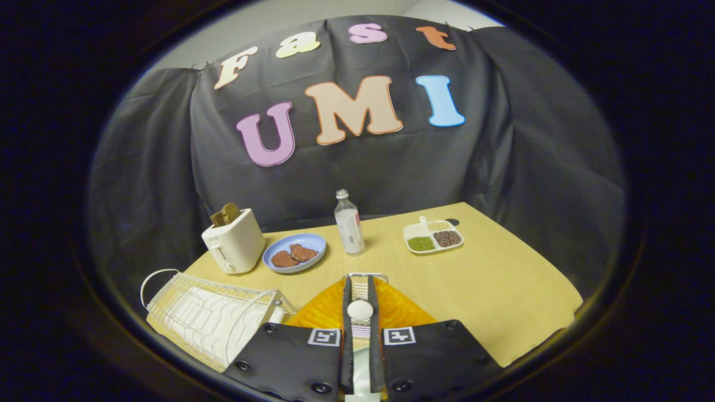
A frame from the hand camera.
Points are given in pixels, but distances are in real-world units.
- range point 434,332 to point 242,306: 470 millimeters
- range point 258,110 to point 337,335: 1001 millimeters
- range point 453,314 to point 422,119: 801 millimeters
